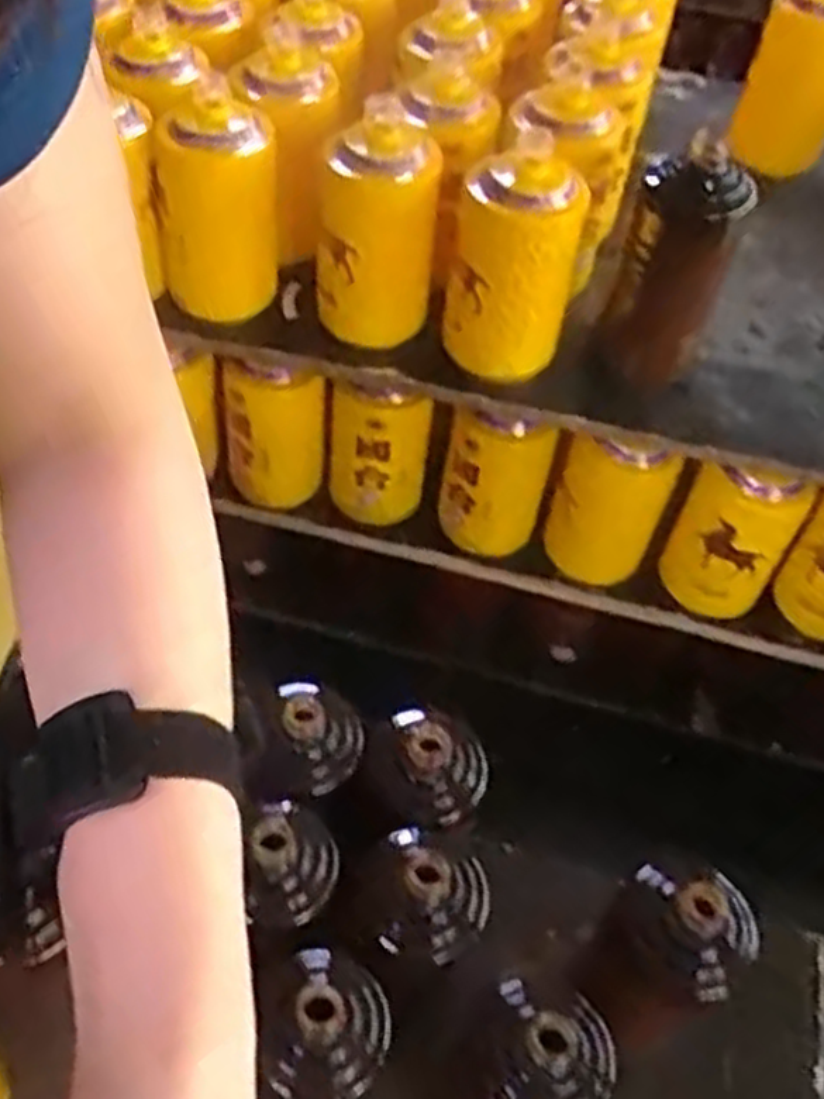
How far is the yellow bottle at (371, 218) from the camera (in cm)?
79.4
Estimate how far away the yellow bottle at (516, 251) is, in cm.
77.8
